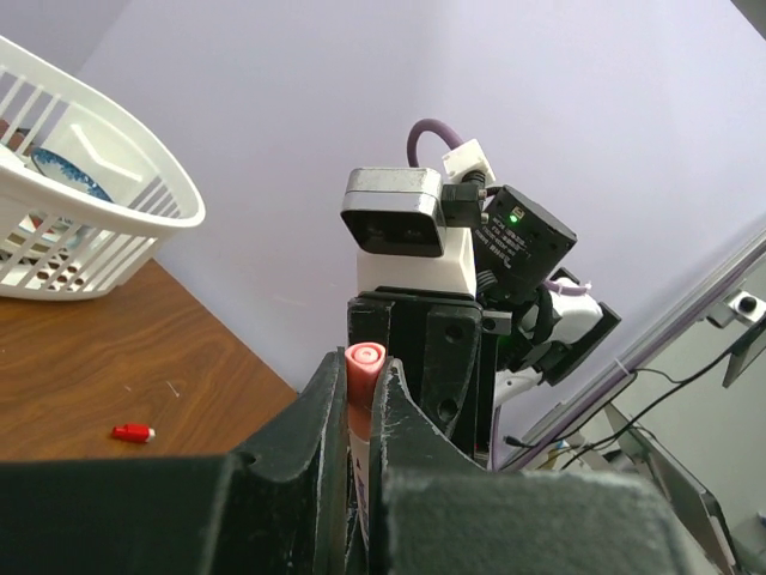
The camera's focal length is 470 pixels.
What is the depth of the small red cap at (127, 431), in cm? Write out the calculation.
Real size ≈ 3.9 cm
Edges: (113, 430), (154, 435)
Apparent size = √((154 − 113)² + (435 − 430)²) = 41 px
Distance from the camera = focal length × real size ÷ apparent size = 470 × 3.9 ÷ 41 = 44.7 cm
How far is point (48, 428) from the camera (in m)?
0.41
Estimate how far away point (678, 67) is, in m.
0.70
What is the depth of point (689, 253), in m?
0.75
